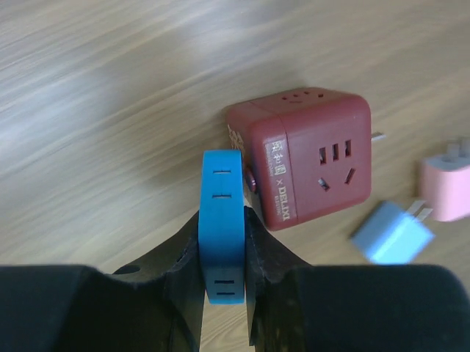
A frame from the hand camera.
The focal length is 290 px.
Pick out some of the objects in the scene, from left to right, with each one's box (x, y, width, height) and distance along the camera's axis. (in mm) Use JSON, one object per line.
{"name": "blue plug adapter", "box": [198, 150, 47, 154], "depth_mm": 107}
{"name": "red cube power socket", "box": [226, 87, 146, 143], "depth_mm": 132}
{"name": "blue plug adapter", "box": [351, 201, 83, 64], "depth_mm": 210}
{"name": "pink plug adapter", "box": [420, 139, 50, 82], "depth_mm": 204}

